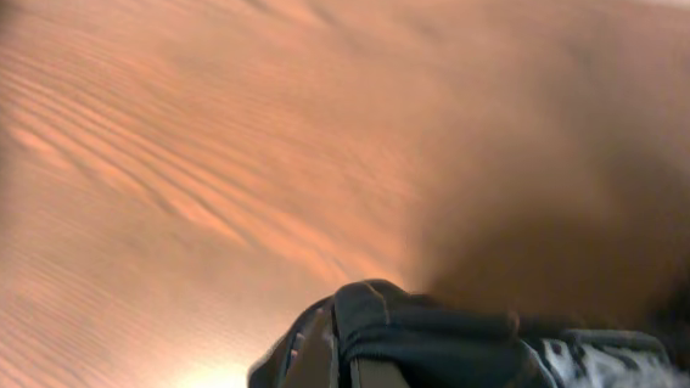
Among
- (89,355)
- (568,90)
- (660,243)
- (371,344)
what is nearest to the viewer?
(371,344)

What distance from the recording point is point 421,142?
0.325m

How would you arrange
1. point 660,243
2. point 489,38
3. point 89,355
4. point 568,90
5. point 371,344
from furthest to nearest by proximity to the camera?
point 489,38 > point 568,90 > point 89,355 > point 660,243 > point 371,344

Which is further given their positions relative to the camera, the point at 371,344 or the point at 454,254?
the point at 454,254

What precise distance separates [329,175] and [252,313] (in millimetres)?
123

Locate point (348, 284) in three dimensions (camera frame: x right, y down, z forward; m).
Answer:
(0.003, 0.067, 0.294)

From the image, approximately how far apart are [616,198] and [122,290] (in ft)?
1.271

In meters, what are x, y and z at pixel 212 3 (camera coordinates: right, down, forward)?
(-0.138, -0.199, 0.408)

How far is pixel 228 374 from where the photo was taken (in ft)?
0.927

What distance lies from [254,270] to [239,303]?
0.027 m

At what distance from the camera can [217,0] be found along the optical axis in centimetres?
40.9

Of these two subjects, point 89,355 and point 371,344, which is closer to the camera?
point 371,344

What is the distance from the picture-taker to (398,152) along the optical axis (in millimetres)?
324

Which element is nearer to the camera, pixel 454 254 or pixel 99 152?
pixel 454 254

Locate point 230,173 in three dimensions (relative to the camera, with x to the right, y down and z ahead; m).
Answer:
(-0.098, -0.018, 0.338)

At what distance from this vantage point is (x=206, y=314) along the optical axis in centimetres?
29.9

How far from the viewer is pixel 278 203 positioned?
0.323 meters

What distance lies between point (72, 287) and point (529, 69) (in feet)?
1.389

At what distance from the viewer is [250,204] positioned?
0.325 m

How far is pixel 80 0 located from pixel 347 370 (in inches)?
20.92

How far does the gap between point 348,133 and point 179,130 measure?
15.6 cm

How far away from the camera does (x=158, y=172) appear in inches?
13.67

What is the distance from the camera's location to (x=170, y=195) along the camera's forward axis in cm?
33.7
